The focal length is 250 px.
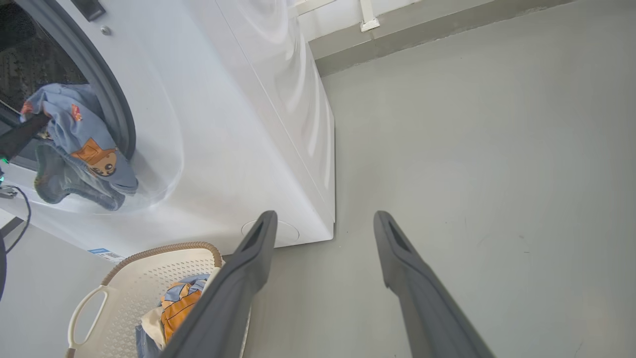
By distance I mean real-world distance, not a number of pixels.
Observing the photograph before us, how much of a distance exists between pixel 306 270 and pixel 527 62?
747 mm

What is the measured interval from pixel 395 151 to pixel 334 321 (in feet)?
1.259

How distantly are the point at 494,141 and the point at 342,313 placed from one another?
17.97 inches

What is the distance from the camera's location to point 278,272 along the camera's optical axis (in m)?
0.488

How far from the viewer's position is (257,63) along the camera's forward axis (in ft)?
0.944

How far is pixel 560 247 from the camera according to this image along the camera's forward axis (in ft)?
1.151

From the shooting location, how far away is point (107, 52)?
23.2cm

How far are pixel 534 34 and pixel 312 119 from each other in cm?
71.8

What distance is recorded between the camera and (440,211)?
0.451 meters

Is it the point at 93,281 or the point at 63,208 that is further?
the point at 93,281

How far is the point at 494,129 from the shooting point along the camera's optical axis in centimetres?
51.9

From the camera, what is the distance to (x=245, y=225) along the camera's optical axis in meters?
0.433

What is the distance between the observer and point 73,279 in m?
0.678

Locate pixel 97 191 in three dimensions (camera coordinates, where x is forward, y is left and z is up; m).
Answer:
(0.328, 0.309, -0.021)

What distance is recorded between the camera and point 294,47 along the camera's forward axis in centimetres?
44.0

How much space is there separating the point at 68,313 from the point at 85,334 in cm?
33.6

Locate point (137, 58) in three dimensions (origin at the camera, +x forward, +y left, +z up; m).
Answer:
(0.233, 0.179, 0.117)

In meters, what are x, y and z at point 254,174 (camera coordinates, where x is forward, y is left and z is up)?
(0.338, 0.089, 0.004)

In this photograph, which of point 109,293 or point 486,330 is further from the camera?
point 109,293

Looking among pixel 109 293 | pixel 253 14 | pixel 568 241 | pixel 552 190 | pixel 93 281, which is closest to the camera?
pixel 253 14

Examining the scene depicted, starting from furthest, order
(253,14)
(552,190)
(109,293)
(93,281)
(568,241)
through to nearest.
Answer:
(93,281), (109,293), (552,190), (568,241), (253,14)

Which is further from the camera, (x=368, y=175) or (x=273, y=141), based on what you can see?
(x=368, y=175)

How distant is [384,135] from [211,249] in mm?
470
